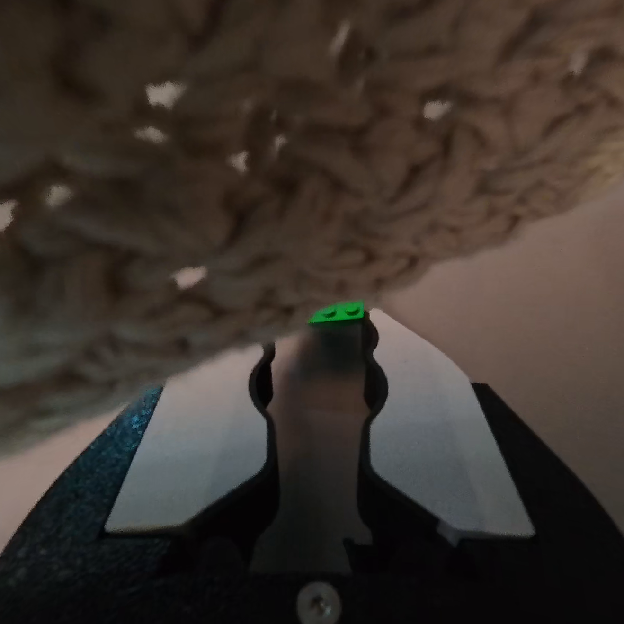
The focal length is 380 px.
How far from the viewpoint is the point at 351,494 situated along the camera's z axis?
0.437 feet

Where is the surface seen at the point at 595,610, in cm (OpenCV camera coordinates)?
(3.9, 4.2, 4.9)

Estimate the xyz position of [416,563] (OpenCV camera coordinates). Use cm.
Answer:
(1.6, 3.8, 5.4)

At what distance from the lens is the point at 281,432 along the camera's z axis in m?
0.14

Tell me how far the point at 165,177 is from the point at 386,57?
0.078 feet

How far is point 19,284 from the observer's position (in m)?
0.04

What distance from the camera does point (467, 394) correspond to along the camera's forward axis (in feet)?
0.29

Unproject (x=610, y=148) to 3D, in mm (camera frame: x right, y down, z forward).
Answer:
(44, -23, 58)

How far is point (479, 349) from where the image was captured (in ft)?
0.51

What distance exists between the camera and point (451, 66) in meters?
0.04

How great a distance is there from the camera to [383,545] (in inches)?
4.91

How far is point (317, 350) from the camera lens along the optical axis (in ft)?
0.53

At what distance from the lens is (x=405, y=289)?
17.1cm
